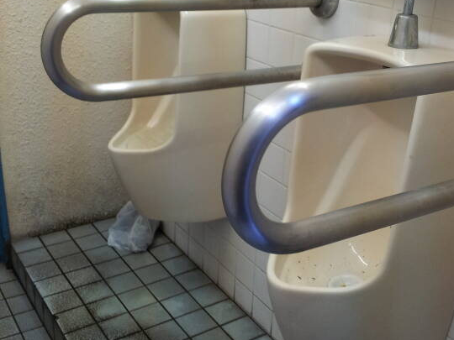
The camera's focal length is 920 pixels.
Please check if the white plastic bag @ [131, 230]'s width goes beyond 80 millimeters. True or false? True
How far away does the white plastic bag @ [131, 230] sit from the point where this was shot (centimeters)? About 365.0 centimeters from the camera.
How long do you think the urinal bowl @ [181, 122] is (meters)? My estimate is 0.688 meters.
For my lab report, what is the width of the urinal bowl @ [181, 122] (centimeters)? It measures about 35.8 centimeters.
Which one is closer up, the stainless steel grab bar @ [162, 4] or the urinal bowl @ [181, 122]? The stainless steel grab bar is nearer.
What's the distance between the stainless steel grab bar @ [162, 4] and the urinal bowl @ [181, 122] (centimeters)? Roughly 68.0 centimeters in a straight line.
